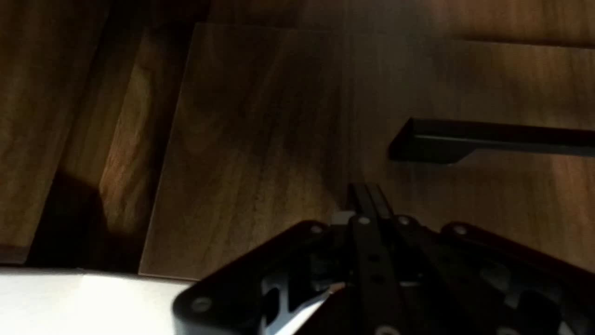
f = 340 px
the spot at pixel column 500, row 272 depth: 11 cm.
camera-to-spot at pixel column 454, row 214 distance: 19 cm.
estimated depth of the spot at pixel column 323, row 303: 9 cm.
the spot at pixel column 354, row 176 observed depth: 19 cm.
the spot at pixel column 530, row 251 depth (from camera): 11 cm.
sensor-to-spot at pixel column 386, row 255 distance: 10 cm.
